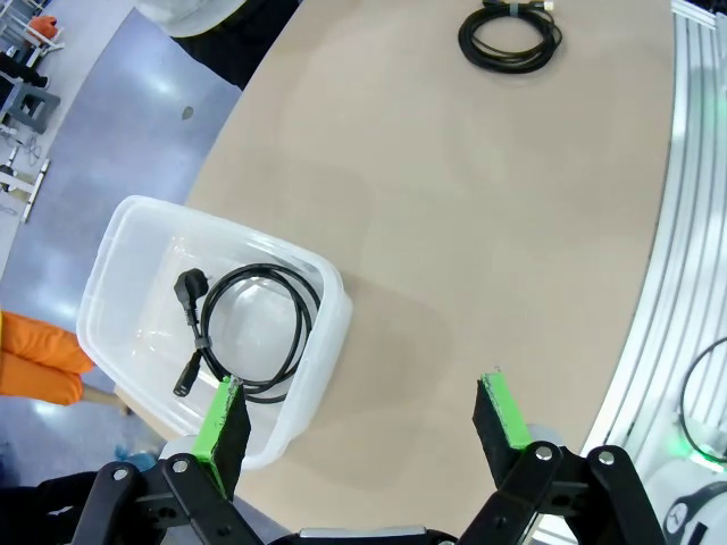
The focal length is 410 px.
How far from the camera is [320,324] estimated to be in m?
0.343

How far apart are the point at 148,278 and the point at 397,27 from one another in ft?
1.665

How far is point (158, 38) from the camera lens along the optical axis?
86.56 inches

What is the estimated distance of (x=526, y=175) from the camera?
42.8 cm

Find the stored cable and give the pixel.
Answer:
(256,329)

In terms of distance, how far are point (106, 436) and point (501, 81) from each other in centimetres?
213.6

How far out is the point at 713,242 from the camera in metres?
0.461

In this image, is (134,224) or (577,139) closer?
(577,139)

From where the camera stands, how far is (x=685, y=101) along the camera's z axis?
506 mm

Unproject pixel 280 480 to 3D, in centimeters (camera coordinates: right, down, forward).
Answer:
(-9.7, 23.7, 44.0)

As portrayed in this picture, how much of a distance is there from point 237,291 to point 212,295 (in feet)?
0.124

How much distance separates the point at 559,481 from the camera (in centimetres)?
8.6

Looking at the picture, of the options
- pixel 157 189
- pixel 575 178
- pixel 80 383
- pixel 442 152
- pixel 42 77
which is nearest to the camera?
pixel 575 178

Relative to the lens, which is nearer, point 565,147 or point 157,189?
point 565,147

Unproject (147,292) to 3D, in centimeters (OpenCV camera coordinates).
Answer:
(-30.4, 1.7, 52.8)

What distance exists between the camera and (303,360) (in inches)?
13.30

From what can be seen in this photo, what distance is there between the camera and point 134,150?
199.2 cm

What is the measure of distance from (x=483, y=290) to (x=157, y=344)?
427 mm
